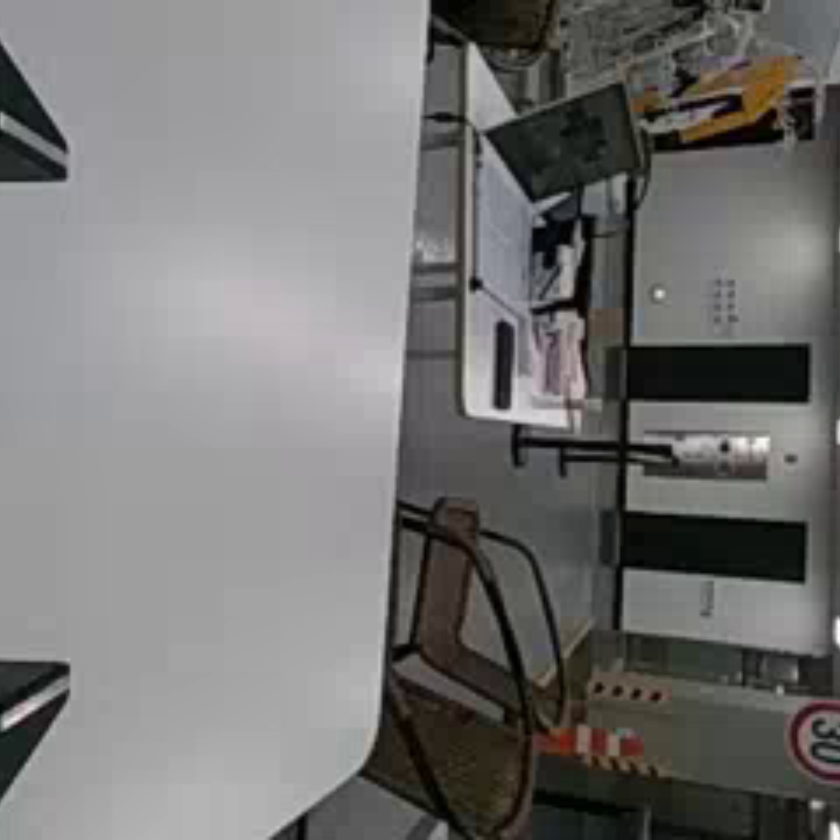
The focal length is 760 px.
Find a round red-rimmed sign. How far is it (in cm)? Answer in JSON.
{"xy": [831, 726], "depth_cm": 416.3}
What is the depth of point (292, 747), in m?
0.485
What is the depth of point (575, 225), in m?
1.508
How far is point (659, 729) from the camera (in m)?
7.380
